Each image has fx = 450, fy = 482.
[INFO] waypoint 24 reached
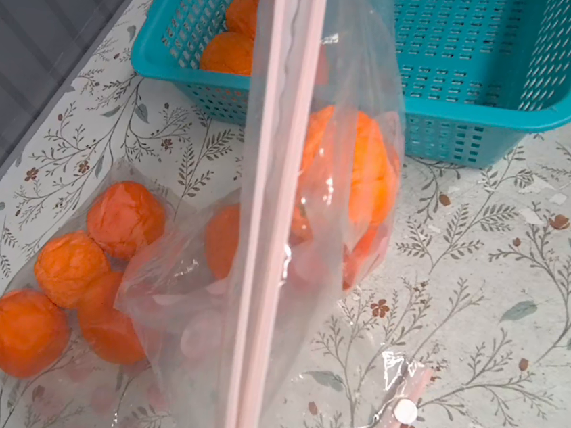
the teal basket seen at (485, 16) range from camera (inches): 18.5
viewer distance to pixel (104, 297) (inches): 14.3
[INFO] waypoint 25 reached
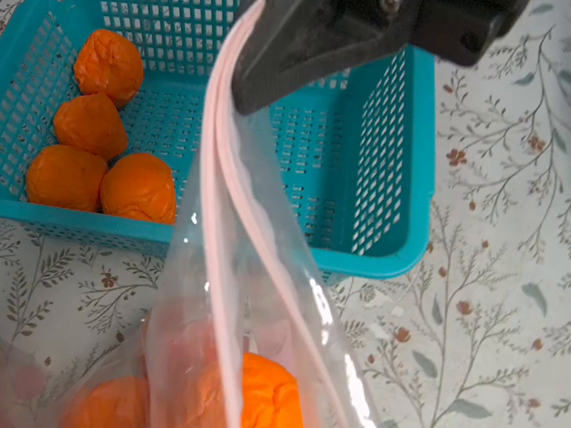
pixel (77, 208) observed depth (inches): 14.1
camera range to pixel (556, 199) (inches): 17.8
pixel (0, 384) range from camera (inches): 13.0
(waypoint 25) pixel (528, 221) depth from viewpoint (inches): 17.3
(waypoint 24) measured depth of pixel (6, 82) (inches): 21.5
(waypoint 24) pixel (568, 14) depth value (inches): 14.7
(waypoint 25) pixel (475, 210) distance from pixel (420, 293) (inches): 3.8
